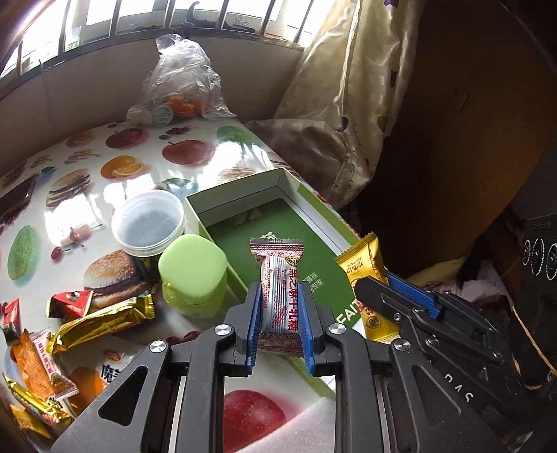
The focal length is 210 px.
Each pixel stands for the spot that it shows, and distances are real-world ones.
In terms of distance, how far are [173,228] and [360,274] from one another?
149mm

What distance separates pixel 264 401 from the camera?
5.76 inches

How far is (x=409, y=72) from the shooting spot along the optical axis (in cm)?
39.0

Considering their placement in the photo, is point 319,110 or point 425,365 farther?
point 319,110

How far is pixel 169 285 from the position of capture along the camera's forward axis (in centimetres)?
13.3

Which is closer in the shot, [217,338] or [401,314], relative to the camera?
[217,338]

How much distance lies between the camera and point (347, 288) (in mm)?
238

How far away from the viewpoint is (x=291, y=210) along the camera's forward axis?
292 millimetres

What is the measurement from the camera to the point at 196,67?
0.294 metres

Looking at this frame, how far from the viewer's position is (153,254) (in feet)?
0.496

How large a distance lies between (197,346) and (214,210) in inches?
8.15

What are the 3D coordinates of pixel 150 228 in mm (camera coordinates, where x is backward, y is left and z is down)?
(-156, 105, -5)

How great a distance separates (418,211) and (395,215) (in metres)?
0.110

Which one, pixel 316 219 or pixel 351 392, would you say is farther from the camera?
pixel 316 219

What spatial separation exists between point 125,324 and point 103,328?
0.078 ft

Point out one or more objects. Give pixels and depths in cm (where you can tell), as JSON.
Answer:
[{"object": "clear plastic jar", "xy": [148, 223]}, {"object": "plastic bag", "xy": [181, 84], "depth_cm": 31.2}, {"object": "fruit-patterned tablecloth", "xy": [146, 146], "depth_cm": 31.1}, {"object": "green-lidded jar", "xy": [191, 275], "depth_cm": 14.0}]

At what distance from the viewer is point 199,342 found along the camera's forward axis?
0.234 ft

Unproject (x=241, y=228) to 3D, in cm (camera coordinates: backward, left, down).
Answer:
(-25.2, 4.2, -0.6)
